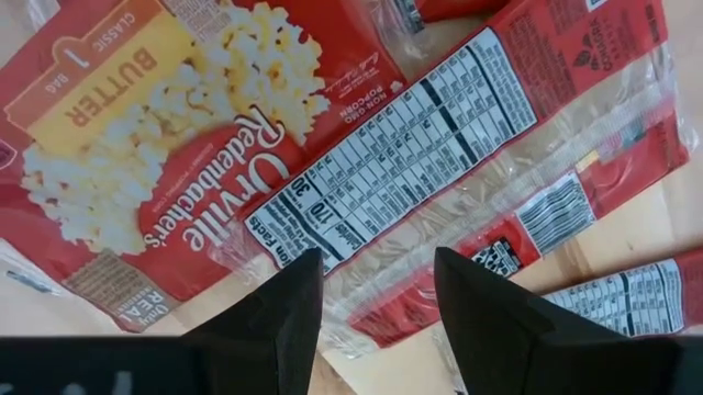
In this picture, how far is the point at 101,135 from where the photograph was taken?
0.119 m

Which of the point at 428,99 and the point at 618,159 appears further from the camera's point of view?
the point at 618,159

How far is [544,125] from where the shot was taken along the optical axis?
13.0 cm

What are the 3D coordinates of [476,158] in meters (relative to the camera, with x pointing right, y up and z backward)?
(0.046, 0.015, -0.131)

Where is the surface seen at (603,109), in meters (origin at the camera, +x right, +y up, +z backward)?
(0.095, 0.033, -0.133)

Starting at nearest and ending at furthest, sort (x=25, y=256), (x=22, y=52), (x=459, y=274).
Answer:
(x=459, y=274) → (x=22, y=52) → (x=25, y=256)

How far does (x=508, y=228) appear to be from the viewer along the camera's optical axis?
14.9cm

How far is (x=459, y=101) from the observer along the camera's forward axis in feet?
0.394

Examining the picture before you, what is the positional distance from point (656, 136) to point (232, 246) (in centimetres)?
17.8

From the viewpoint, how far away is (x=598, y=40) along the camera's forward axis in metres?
0.121

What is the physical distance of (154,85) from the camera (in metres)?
0.115

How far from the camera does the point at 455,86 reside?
0.385ft

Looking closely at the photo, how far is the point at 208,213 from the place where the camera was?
138 millimetres

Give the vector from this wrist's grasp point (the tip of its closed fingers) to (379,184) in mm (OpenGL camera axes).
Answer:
(0, 23, -23)

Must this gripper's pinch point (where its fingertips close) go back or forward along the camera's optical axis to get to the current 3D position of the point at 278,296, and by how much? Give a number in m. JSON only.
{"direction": "back", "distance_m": 0.038}

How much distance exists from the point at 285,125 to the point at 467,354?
0.091 metres

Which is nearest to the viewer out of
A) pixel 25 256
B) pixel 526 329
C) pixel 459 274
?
pixel 526 329

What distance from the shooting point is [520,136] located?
0.130 m

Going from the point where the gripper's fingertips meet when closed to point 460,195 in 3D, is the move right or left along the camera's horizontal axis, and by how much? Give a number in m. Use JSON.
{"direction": "right", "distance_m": 0.032}

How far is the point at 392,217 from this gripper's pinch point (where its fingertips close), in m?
0.032

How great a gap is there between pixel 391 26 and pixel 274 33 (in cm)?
3.9

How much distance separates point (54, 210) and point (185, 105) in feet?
0.205

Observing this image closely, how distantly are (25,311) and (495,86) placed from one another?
22.2 centimetres

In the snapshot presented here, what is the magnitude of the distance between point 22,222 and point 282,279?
0.373ft

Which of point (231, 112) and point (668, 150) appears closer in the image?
point (231, 112)

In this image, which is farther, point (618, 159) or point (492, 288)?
point (618, 159)

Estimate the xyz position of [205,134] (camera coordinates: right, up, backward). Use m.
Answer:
(-0.050, 0.022, -0.124)
